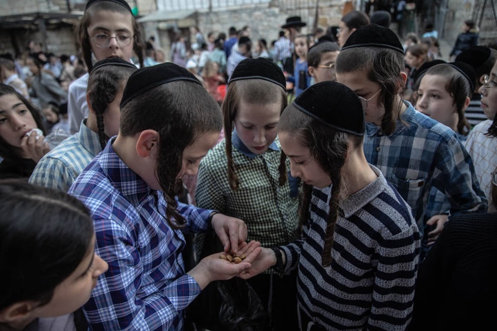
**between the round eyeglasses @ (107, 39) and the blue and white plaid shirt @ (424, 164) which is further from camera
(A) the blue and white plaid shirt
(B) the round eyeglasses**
(B) the round eyeglasses

